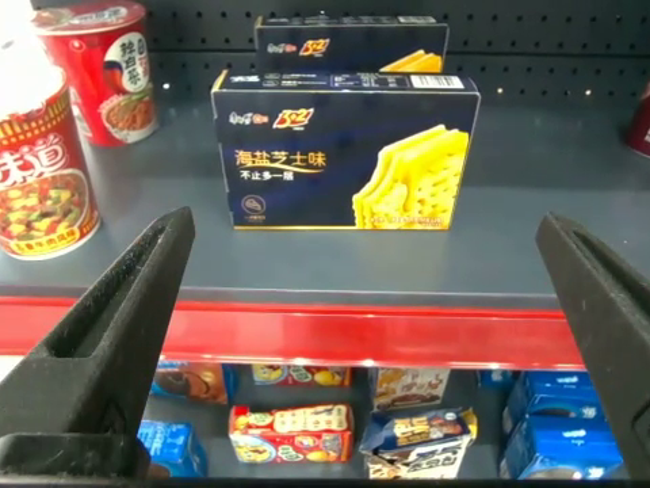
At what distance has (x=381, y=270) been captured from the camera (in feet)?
0.935

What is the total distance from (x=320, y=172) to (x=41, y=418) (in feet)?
0.793

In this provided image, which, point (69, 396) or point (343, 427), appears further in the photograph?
point (343, 427)

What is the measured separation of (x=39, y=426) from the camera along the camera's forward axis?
0.064 m

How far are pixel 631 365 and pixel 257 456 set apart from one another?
1.878ft

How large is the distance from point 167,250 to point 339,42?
1.089 feet

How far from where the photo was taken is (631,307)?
0.089 metres

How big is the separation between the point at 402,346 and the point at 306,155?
0.449ft

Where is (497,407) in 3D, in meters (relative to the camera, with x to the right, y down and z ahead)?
(0.255, 0.241, 0.642)

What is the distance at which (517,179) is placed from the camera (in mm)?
369

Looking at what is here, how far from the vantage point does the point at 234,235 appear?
313 millimetres

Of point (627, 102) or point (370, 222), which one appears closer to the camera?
point (370, 222)

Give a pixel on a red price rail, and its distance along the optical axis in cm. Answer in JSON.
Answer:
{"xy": [331, 332], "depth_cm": 27.7}

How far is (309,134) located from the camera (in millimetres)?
278

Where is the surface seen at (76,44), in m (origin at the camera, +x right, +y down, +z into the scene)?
(-0.209, -0.168, 0.373)

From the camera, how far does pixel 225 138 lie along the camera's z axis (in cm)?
28.0

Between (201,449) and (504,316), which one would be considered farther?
(201,449)

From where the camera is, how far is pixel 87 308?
87 millimetres
